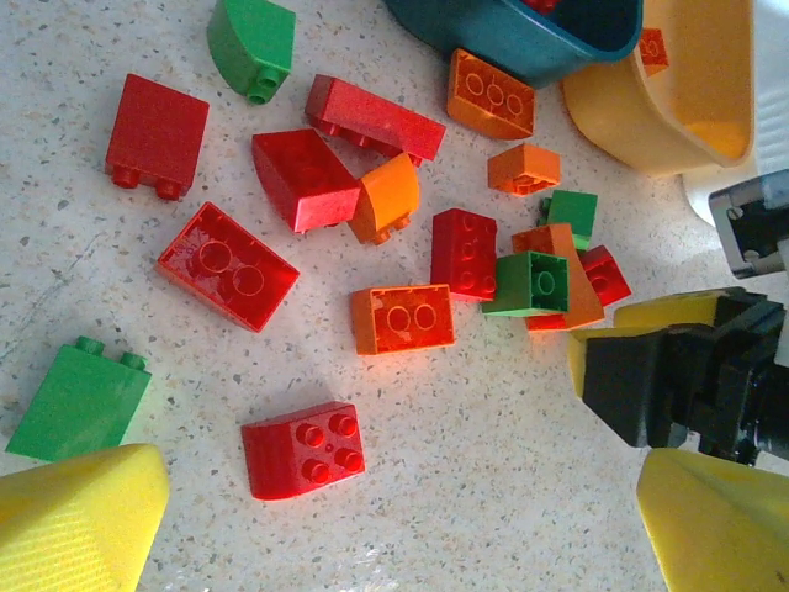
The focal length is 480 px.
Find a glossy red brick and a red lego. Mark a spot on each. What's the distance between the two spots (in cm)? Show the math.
Glossy red brick: pixel (305, 450), depth ≈ 20.5 cm
Red lego: pixel (215, 259), depth ≈ 19.1 cm
Offset across the image ≈ 8.7 cm
Depth offset = 20.5 − 19.1 = 1.4 cm
Distance = √(offset across the image² + depth offset²) = √(8.7² + 1.4²) = 8.8 cm
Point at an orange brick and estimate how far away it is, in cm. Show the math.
Pixel: (488, 101)
Edges: (473, 128), (503, 73)
Span in pixels = √((503 − 473)² + (128 − 73)²) = 63 px
Real span ≈ 3.7 cm
Distance from the camera = focal length × real span / span in pixels = 480 × 3.7 / 63 = 28.2 cm
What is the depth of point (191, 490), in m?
0.197
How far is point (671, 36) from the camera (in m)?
0.434
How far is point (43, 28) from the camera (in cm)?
18.6
